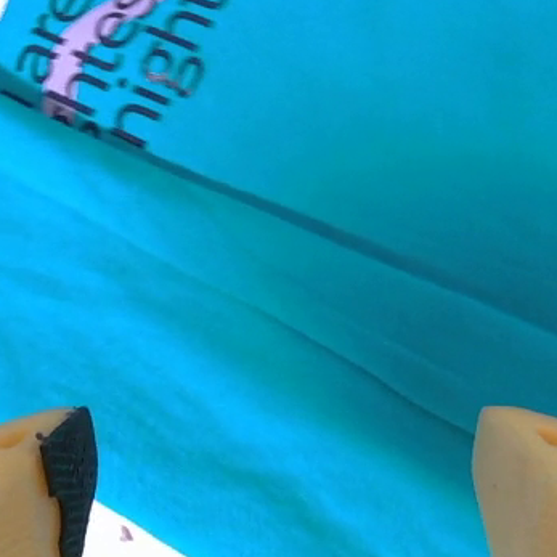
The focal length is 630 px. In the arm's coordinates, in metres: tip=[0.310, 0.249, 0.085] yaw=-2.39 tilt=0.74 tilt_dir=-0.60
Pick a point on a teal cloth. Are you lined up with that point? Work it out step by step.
Teal cloth: at (297, 341)
Going straight down, the gripper lands at: (336, 411)
Error right in the image: about -0.009 m
Error up in the image: about 0.018 m
Image right, in the arm's axes = (cos(yaw), sin(yaw)) = (cos(-2.39), sin(-2.39)) = (-0.731, -0.683)
Image up, in the arm's axes = (-sin(yaw), cos(yaw)) = (0.683, -0.731)
Move = error right * image right + error up * image up = -0.009 * (-0.731, -0.683) + 0.018 * (0.683, -0.731) = (0.019, -0.007) m
Target = tip + move = (0.310, 0.249) + (0.019, -0.007) = (0.329, 0.242) m
Distance to move = sqrt(0.019^2 + (-0.007)^2) = 0.02025 m
Lined up (within 0.02 m)? 0.02025 >= 0.02, so no
